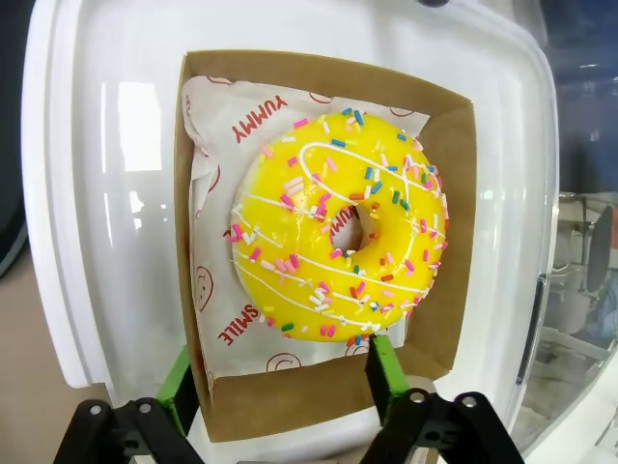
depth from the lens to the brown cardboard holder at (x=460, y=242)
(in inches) I'd say 6.3 inches.
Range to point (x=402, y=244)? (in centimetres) I'd say 13.5 centimetres.
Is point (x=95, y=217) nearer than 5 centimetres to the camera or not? Nope
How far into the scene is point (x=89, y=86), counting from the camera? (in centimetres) It's 10.2 centimetres away.
